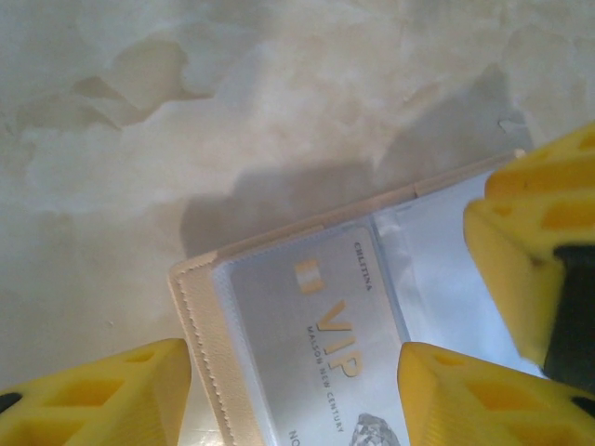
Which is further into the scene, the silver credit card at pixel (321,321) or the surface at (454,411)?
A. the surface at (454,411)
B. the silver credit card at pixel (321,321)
B
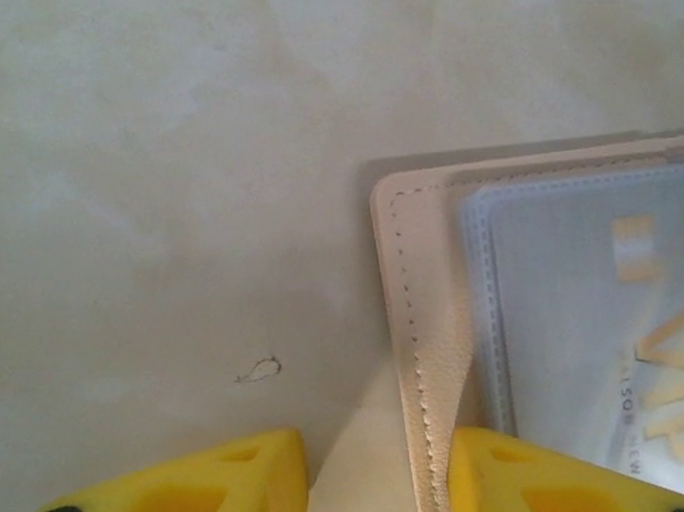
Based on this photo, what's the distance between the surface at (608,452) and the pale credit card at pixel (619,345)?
1.9 cm
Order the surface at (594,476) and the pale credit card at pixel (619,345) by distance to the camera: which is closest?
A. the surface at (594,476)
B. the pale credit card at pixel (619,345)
A
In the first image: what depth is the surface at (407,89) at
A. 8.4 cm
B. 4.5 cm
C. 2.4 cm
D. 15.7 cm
D
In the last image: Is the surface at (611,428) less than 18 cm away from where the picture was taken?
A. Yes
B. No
A
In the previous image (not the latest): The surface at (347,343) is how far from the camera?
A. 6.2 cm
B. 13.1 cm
B
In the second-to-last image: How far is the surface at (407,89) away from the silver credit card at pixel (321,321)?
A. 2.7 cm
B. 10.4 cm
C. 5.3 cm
B
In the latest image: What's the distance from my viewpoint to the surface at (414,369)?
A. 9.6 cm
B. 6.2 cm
A
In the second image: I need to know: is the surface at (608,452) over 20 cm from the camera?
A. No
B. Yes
A
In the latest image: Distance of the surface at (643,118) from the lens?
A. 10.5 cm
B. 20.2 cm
A
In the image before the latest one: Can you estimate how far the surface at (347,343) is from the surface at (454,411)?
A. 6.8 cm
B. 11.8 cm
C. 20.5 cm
A
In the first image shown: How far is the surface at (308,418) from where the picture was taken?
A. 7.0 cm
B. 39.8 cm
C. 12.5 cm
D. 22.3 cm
C
